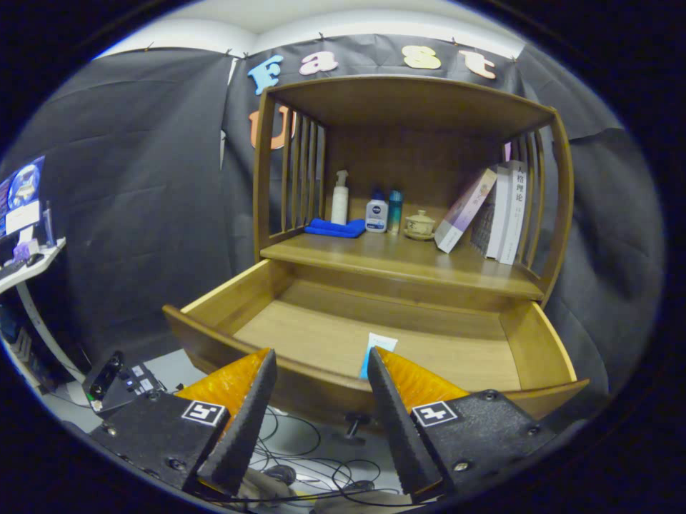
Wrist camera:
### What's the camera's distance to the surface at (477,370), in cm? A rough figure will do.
26 cm

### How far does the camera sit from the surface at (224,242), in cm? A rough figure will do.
117 cm

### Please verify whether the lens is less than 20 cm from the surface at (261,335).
No

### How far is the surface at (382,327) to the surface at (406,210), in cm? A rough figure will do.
41 cm

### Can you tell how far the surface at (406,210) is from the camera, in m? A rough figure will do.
0.65 m

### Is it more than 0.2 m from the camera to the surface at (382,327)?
Yes

